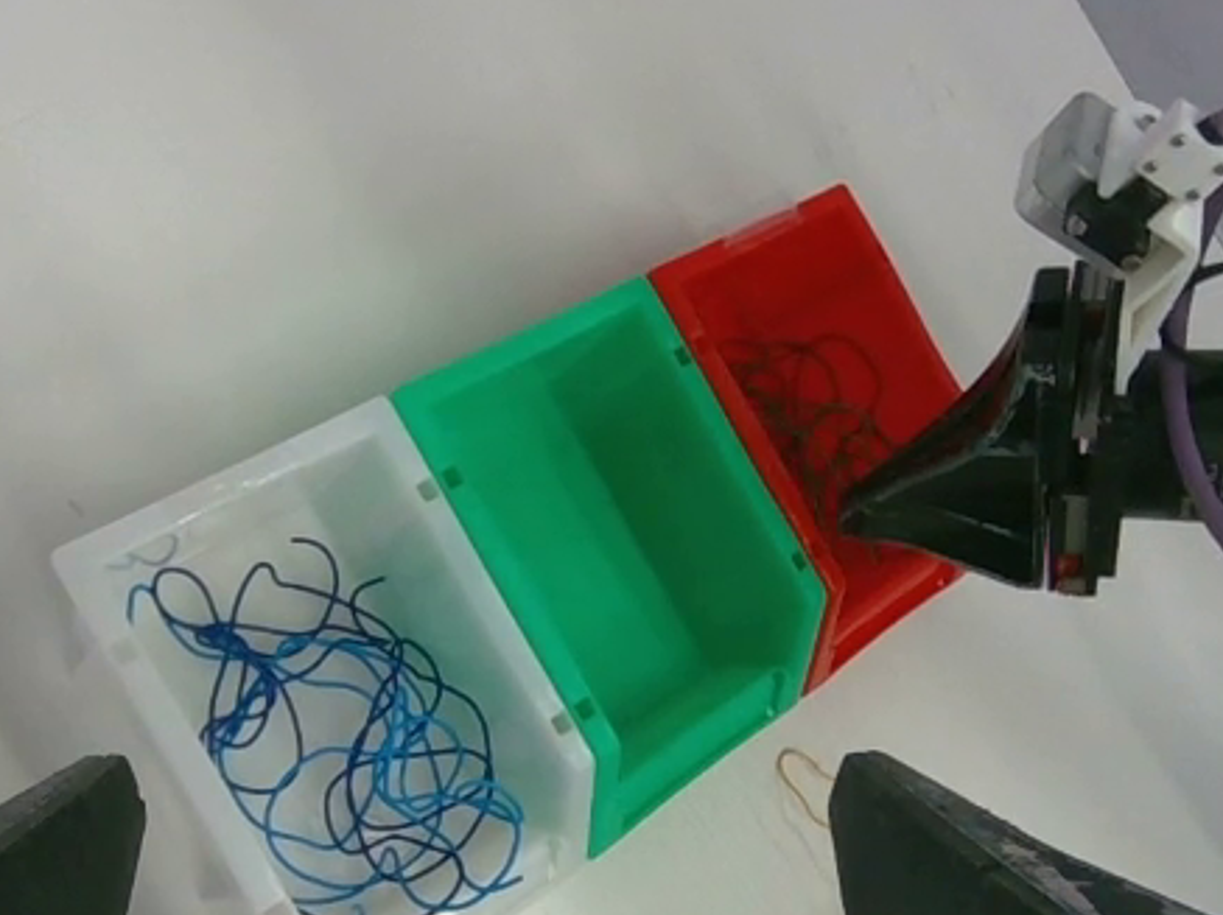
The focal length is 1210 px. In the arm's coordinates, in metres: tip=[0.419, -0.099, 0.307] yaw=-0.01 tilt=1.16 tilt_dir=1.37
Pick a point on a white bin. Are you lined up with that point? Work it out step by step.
White bin: at (342, 488)
Where the gripper would land if lowered straight down: (157, 866)
Gap right in the picture ≈ 0.052 m
Gap up in the picture ≈ 0.130 m
Picture right, in the arm's axes = (cos(yaw), sin(yaw)) = (cos(-0.01), sin(-0.01)) = (1.000, -0.010)
Picture up, in the arm's axes = (-sin(yaw), cos(yaw)) = (0.010, 1.000)
Move = gap right × picture right + gap up × picture up = 0.052 × (1.000, -0.010) + 0.130 × (0.010, 1.000) = (0.053, 0.129) m
Goal = tip + move = (0.419, -0.099) + (0.053, 0.129) = (0.472, 0.030) m
Length of the move = √(0.053² + 0.129²) = 0.139 m
Lined up (within 0.02 m)? 0.139 ≥ 0.02, so no
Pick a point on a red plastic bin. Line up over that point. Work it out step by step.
Red plastic bin: at (787, 300)
Where the gripper would land if lowered straight down: (157, 866)
Gap right in the picture ≈ 0.259 m
Gap up in the picture ≈ 0.250 m
Picture right, in the arm's axes = (cos(yaw), sin(yaw)) = (cos(-0.01), sin(-0.01)) = (1.000, -0.010)
Picture up, in the arm's axes = (-sin(yaw), cos(yaw)) = (0.010, 1.000)
Move = gap right × picture right + gap up × picture up = 0.259 × (1.000, -0.010) + 0.250 × (0.010, 1.000) = (0.262, 0.247) m
Goal = tip + move = (0.419, -0.099) + (0.262, 0.247) = (0.681, 0.148) m
Length of the move = √(0.262² + 0.247²) = 0.360 m
Lined up before the move (within 0.02 m)? 0.360 ≥ 0.02, so no
